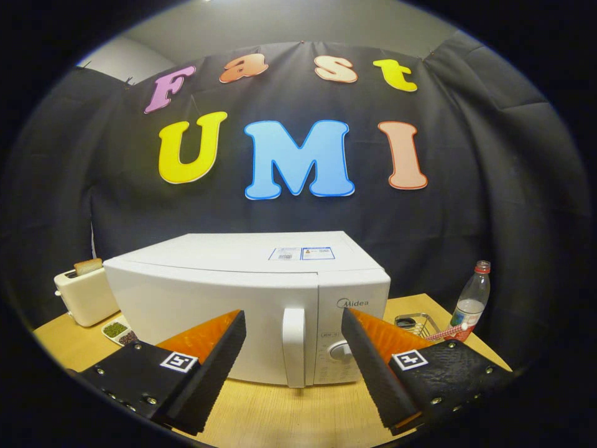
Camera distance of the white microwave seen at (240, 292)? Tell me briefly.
The depth of the white microwave seen at (240, 292) is 0.173 m.

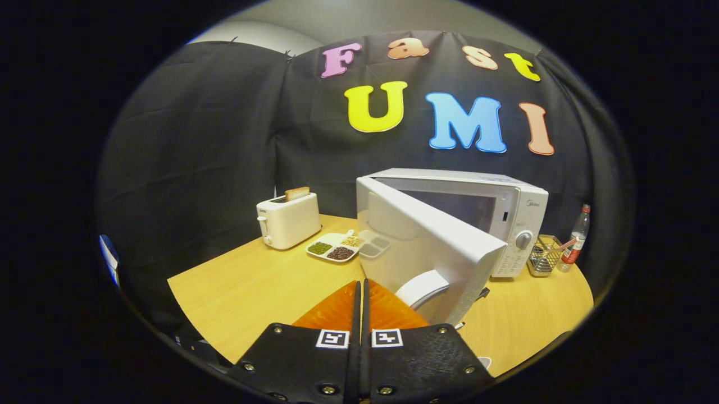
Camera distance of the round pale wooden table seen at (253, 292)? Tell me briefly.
The depth of the round pale wooden table seen at (253, 292) is 0.337 m.

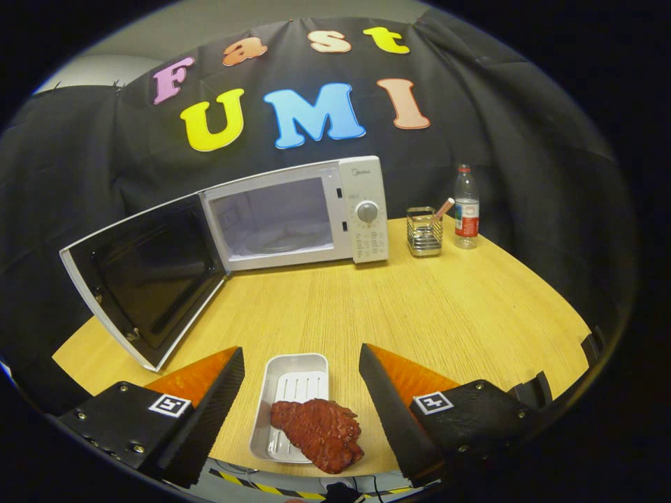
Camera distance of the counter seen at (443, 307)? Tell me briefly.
The depth of the counter seen at (443, 307) is 0.316 m.

